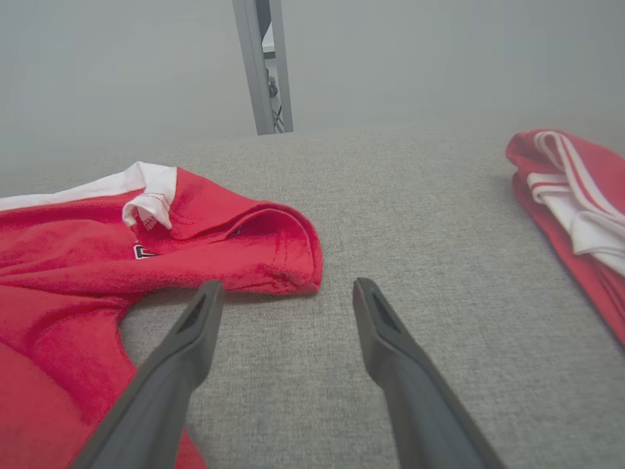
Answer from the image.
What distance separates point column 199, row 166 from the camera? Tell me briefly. About 27.4 cm from the camera.
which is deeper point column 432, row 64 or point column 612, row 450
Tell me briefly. That would be point column 432, row 64.
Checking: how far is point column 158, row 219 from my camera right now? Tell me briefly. I'd estimate 16.6 cm.
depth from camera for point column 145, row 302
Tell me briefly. Close to 14.9 cm.
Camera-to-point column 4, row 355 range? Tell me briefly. Roughly 10.9 cm from the viewpoint.
